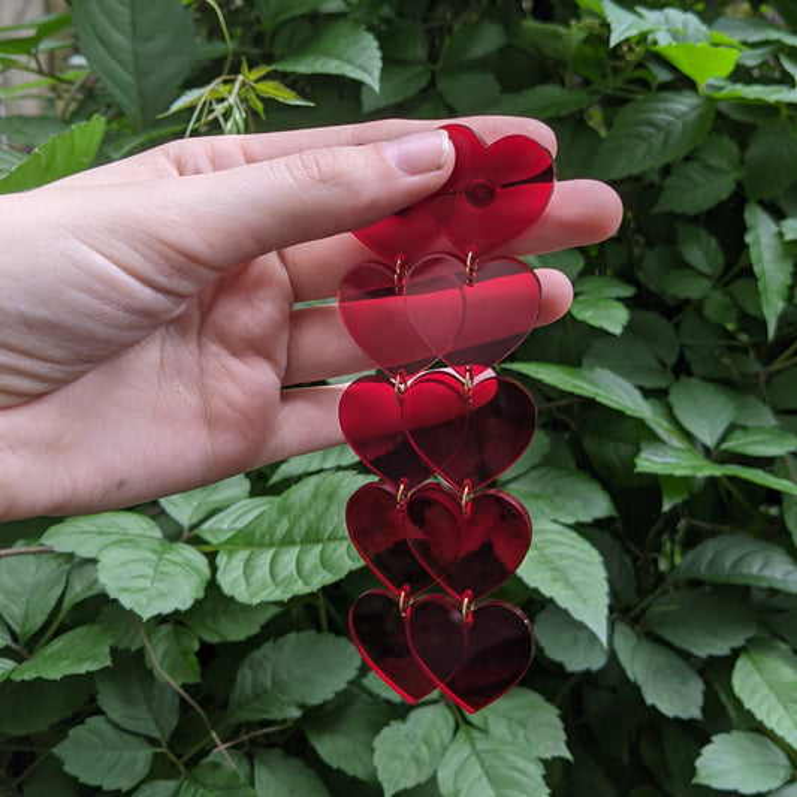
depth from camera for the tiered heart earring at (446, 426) Approximately 28cm
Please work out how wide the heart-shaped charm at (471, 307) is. Approximately 3cm
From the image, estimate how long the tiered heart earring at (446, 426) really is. Approximately 13cm
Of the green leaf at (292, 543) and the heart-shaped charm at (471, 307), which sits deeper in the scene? The green leaf
